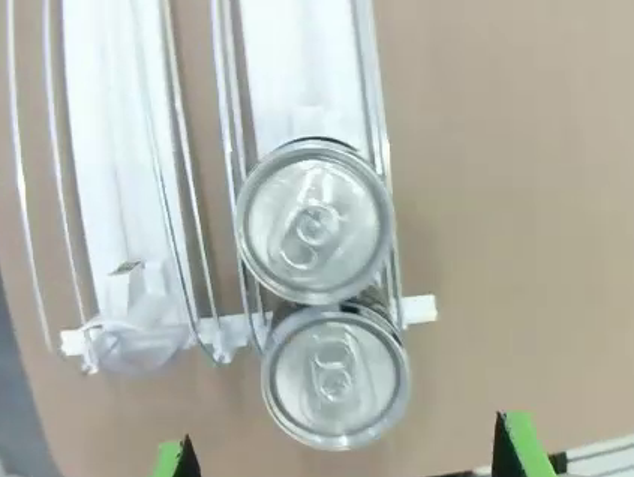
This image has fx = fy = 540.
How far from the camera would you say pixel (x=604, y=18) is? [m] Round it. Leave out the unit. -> 0.31
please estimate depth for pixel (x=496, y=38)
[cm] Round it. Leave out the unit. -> 31
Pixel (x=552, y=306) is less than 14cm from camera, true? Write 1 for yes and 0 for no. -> 0
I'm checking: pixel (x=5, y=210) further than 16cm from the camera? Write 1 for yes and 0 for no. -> 1
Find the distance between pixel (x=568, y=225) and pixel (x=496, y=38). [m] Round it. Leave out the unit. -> 0.13
